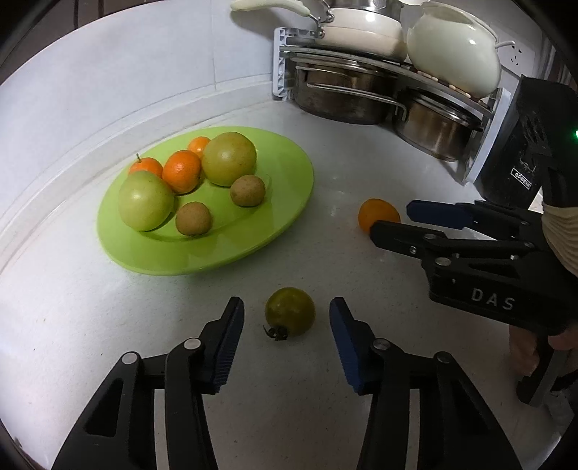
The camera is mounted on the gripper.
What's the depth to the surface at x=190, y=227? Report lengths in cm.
14.9
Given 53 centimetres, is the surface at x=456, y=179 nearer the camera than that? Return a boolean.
true
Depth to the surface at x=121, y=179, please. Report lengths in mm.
191
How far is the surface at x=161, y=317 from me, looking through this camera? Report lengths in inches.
5.0
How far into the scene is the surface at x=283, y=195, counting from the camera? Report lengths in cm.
18.0
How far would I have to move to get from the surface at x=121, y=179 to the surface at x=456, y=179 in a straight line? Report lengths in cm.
45.1
